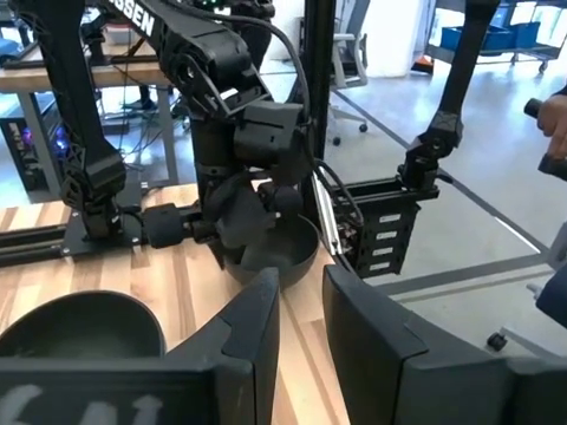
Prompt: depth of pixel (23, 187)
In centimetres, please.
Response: 235.0 cm

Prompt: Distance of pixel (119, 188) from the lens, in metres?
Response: 0.600 m

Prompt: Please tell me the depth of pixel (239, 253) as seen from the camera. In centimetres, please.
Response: 49.3 cm

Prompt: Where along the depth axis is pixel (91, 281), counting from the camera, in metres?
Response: 0.568 m

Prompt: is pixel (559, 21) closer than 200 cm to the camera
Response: No

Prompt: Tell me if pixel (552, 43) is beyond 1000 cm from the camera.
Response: No

